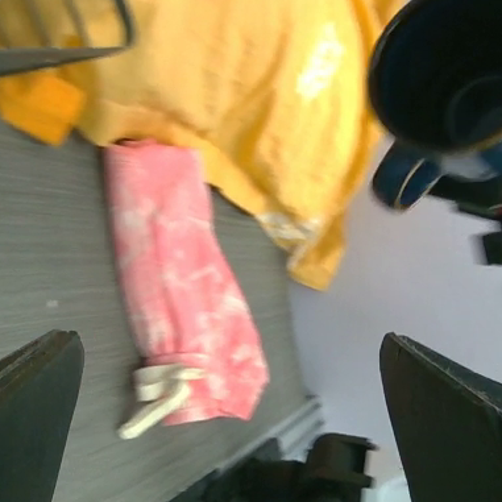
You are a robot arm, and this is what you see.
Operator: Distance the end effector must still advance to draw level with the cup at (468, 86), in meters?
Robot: roughly 0.115 m
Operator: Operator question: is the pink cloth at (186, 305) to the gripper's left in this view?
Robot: yep
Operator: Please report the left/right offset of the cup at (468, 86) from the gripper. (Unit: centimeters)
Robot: right 9.8 cm
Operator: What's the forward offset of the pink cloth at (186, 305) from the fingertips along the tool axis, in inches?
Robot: roughly 8.1 in
